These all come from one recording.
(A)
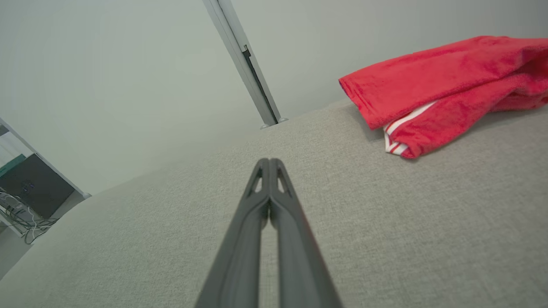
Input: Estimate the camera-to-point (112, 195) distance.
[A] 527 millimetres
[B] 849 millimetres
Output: A
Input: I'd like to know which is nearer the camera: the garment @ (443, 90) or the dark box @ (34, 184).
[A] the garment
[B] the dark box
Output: A
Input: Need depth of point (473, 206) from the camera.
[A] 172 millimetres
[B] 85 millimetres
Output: A
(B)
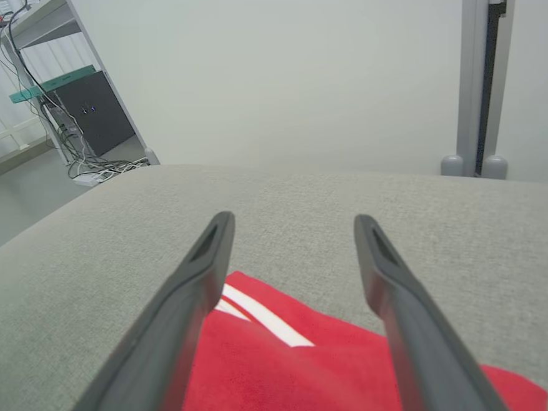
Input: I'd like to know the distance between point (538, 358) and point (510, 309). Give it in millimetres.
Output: 32 millimetres
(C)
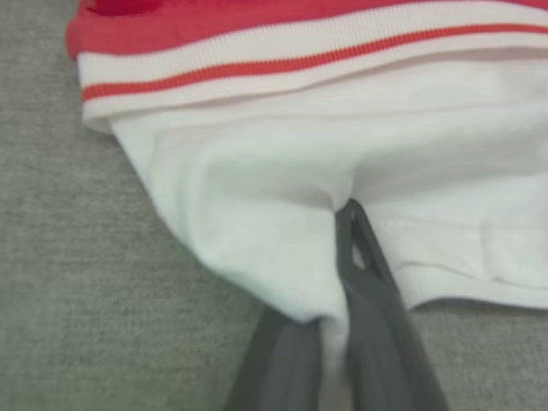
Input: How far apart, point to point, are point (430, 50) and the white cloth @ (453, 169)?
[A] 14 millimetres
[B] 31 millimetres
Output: B
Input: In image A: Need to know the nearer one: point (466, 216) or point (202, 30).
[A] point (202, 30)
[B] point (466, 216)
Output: B
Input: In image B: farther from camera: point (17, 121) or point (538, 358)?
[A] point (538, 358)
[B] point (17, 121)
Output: B
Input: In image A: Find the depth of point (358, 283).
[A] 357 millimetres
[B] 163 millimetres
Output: B
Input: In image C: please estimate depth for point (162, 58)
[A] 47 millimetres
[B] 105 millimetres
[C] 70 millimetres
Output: B
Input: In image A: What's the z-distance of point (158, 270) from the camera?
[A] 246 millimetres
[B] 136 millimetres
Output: A
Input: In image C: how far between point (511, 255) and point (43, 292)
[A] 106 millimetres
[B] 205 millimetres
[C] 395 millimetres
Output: A
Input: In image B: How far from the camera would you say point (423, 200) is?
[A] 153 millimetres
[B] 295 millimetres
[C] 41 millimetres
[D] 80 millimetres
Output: B
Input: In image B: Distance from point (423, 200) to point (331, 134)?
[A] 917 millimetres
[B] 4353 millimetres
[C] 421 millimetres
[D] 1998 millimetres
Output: C
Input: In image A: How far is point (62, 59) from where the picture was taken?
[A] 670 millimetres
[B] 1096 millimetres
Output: A
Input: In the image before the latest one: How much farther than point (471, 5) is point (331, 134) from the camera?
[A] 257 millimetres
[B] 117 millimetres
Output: A
